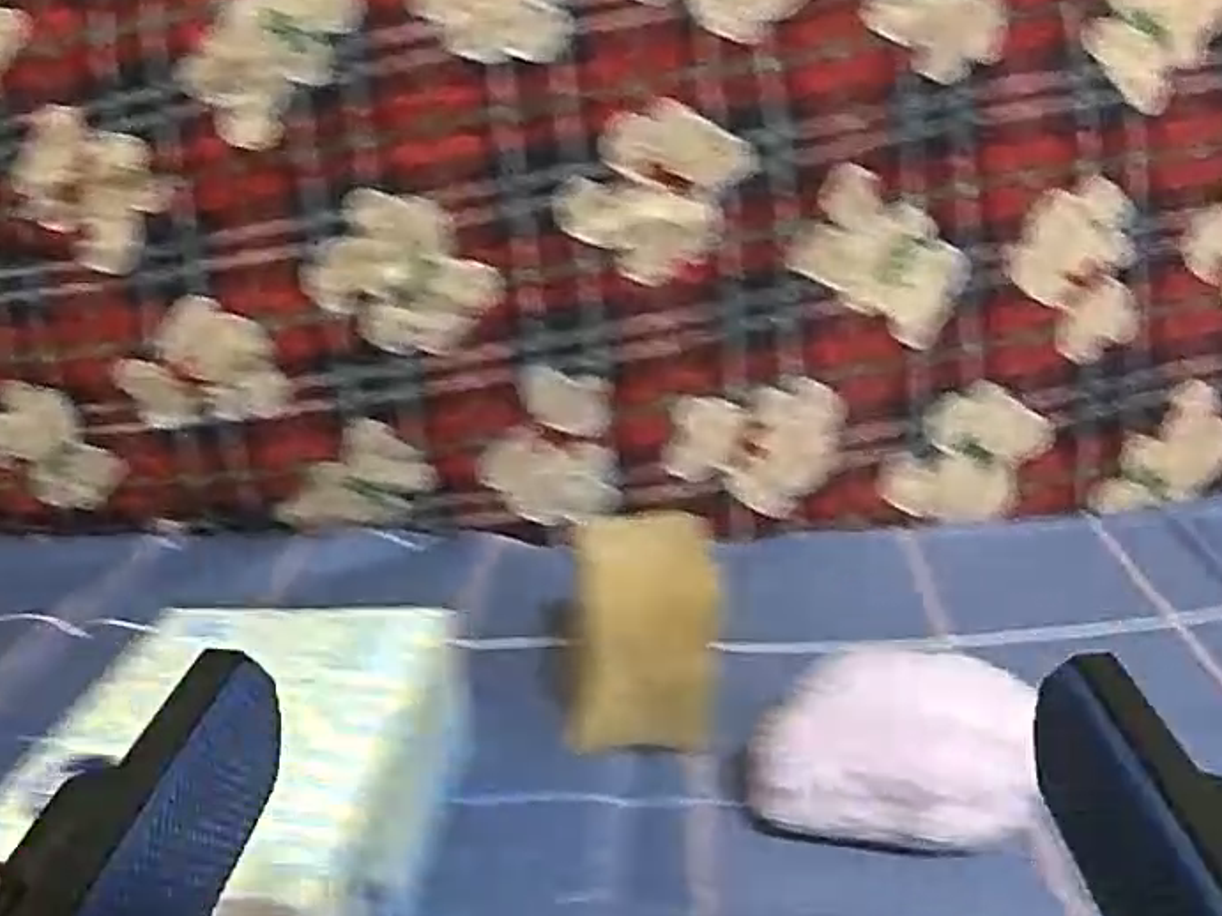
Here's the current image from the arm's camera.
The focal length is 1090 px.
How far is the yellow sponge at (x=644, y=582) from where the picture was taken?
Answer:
approx. 0.315 m
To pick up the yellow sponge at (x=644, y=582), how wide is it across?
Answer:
approx. 0.042 m
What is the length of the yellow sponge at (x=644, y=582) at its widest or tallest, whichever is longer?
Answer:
approx. 0.074 m
